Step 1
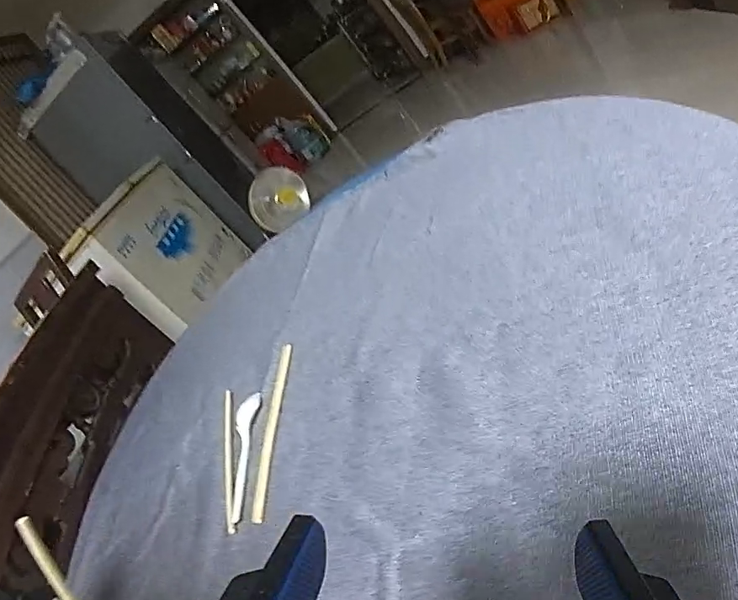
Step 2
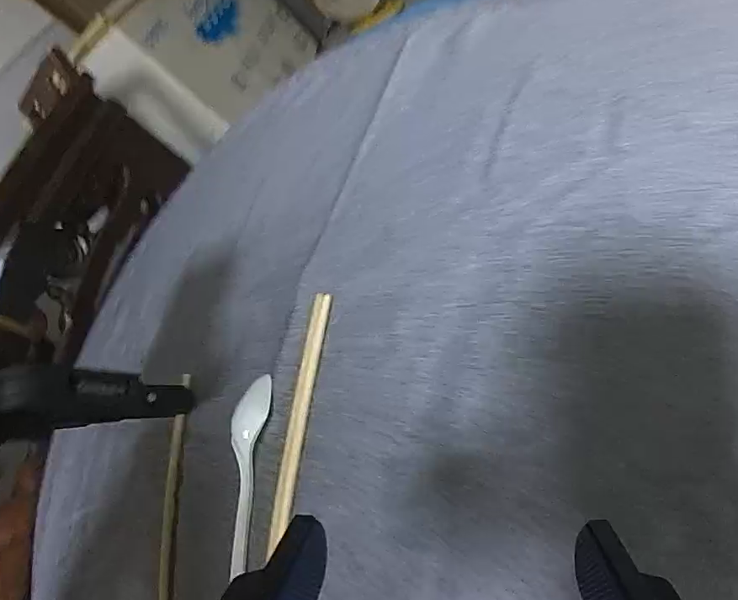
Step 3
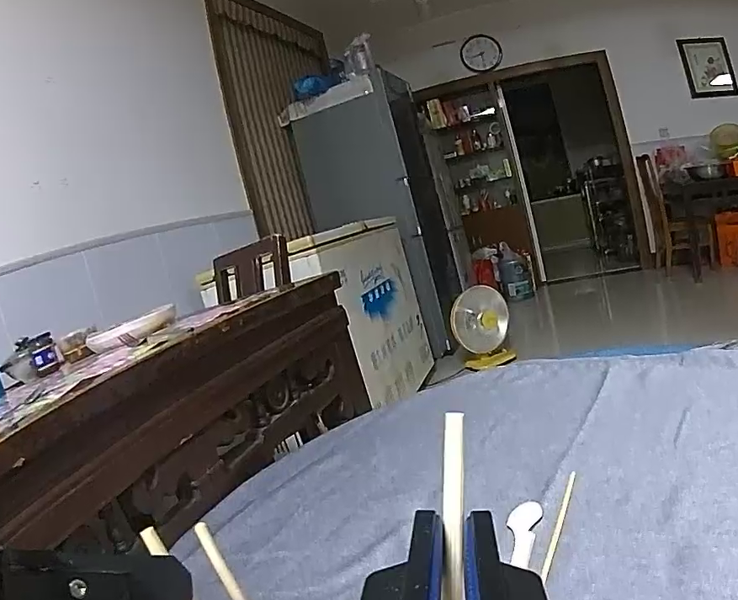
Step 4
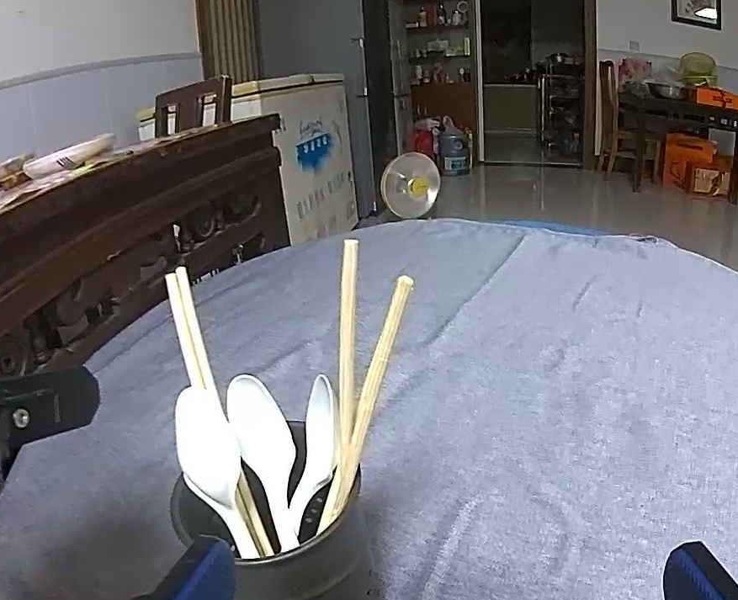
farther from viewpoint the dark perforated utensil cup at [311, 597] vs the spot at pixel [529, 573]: the spot at pixel [529, 573]
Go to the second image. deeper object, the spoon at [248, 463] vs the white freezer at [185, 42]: the white freezer
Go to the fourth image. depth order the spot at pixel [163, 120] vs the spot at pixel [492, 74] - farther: the spot at pixel [492, 74]
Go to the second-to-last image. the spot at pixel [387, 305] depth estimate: 238.6cm
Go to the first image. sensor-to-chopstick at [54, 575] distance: 17.9cm
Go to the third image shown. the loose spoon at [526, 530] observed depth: 37.7cm
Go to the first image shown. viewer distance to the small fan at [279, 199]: 265.1cm
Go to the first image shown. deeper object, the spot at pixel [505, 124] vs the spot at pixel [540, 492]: the spot at pixel [505, 124]
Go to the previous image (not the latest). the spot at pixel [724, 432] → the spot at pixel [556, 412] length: 21.2cm
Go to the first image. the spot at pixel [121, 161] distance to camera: 267.4cm
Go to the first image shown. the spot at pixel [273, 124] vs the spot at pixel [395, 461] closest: the spot at pixel [395, 461]
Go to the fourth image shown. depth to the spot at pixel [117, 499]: 34.2cm
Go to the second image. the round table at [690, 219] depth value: 18.4cm
